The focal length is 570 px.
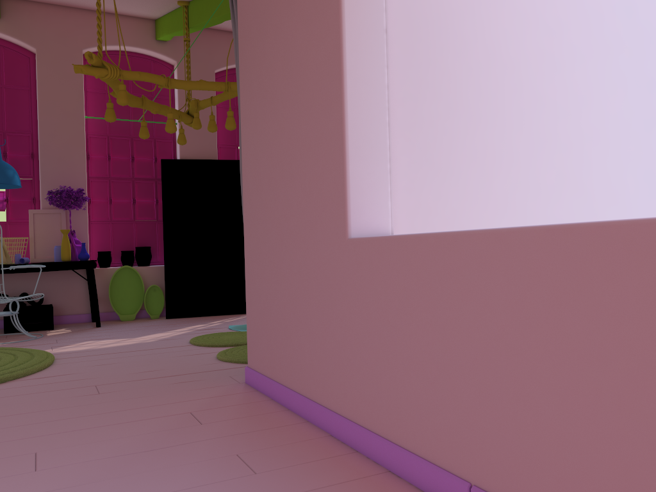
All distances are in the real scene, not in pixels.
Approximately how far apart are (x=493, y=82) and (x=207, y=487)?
7.86ft

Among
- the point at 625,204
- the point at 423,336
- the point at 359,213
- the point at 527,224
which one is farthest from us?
the point at 625,204

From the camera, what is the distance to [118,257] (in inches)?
310

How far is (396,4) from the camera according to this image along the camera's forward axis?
8.97 feet

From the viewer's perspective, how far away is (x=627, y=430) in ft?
4.39

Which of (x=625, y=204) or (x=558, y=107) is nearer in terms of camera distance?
(x=558, y=107)

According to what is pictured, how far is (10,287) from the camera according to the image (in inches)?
279

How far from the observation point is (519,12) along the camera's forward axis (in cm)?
310

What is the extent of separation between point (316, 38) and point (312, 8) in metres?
0.17

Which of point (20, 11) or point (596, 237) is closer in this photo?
point (596, 237)

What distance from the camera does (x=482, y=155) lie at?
2.98 metres

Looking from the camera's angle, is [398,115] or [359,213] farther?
[398,115]

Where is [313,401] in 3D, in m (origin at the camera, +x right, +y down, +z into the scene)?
(-0.07, 0.75, 2.87)

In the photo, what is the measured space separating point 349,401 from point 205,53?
696cm

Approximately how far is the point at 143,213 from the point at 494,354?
708 cm

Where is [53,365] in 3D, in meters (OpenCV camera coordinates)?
(-2.22, 0.91, 4.59)

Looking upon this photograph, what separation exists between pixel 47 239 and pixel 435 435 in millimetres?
6564

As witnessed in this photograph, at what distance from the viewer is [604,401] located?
1.39 meters

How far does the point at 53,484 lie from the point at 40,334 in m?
4.73

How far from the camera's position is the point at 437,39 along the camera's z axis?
285cm

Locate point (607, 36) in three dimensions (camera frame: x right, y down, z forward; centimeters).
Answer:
(169, -130, 343)

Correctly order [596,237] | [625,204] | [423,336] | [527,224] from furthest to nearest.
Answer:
[625,204] > [527,224] > [423,336] > [596,237]

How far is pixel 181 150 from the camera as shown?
806 cm
